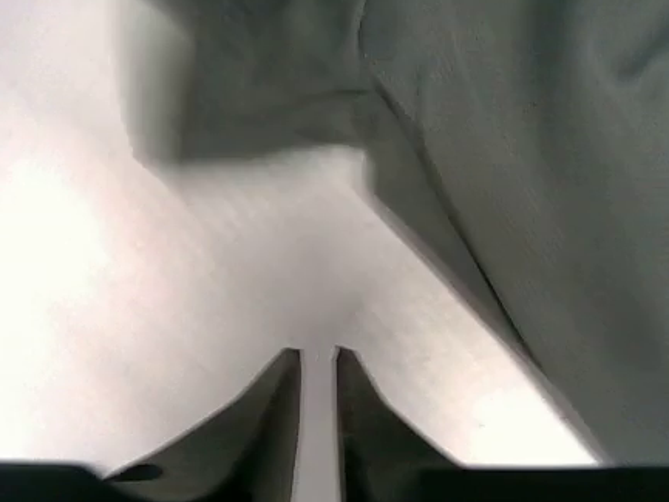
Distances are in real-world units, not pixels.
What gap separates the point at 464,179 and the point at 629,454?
8.3 centimetres

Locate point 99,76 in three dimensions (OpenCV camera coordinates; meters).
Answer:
(-0.058, -0.043, 0.153)

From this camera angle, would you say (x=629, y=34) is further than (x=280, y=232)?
No

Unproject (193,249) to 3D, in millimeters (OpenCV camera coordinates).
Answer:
(-36, 0, 158)

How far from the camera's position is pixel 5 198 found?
16.3 cm

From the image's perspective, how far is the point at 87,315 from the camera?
0.17m

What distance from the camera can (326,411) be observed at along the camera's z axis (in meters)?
0.16

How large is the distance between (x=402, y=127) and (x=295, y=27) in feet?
0.11

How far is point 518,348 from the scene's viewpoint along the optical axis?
15.0cm

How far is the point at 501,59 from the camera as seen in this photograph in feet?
0.45

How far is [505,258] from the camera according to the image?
0.477 feet

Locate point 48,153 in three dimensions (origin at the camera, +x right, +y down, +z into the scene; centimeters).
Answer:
(-7.4, -2.5, 15.9)

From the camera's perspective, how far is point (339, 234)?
0.15 m

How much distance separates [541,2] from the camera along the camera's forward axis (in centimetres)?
13.2

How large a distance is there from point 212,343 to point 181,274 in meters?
0.02

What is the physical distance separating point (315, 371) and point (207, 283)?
37 millimetres

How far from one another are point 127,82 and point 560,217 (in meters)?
0.11

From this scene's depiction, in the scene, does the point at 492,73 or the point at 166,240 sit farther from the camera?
the point at 166,240

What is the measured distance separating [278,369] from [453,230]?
5.4 cm

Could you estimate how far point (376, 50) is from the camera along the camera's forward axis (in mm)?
139

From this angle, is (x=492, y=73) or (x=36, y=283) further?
(x=36, y=283)
